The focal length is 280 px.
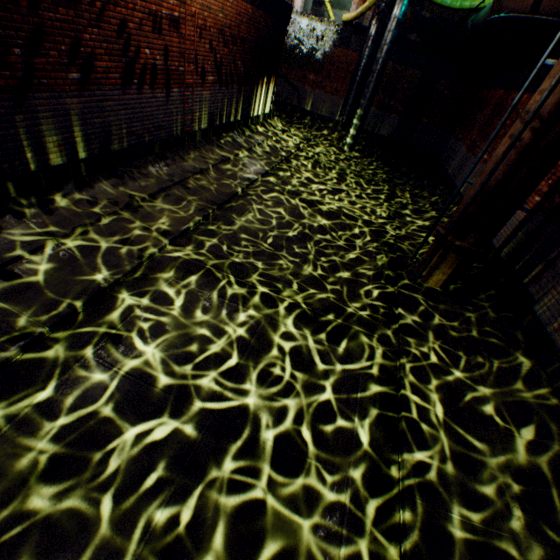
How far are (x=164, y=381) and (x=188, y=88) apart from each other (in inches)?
328

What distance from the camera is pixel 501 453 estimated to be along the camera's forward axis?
369 centimetres

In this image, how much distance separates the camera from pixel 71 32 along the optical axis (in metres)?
4.85

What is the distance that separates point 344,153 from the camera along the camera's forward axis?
16.6 m

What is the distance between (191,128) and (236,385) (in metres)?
8.18

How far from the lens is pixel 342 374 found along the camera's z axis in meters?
4.66

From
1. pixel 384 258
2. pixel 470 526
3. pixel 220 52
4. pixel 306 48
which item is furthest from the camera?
pixel 306 48

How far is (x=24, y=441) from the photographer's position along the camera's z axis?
301cm

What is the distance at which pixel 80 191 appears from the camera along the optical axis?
18.5 ft

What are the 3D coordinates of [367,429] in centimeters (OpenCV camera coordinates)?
(123, 209, 391)

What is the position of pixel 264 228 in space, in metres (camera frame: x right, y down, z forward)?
(-0.42, -1.42, 7.76)

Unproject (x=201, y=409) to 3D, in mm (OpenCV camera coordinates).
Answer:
(-1047, 1738, 3744)

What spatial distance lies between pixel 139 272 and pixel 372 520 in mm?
4989

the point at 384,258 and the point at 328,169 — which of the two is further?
the point at 328,169

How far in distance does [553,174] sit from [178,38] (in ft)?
32.1

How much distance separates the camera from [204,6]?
298 inches

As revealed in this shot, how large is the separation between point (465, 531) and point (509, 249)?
21.4ft

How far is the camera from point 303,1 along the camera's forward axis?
18.0 metres

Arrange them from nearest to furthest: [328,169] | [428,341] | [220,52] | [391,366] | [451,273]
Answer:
[391,366] → [428,341] → [451,273] → [220,52] → [328,169]

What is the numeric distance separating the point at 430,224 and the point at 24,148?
35.6ft

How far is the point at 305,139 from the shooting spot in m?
15.9

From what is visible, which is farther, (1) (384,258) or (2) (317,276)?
(1) (384,258)

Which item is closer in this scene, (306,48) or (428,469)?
(428,469)
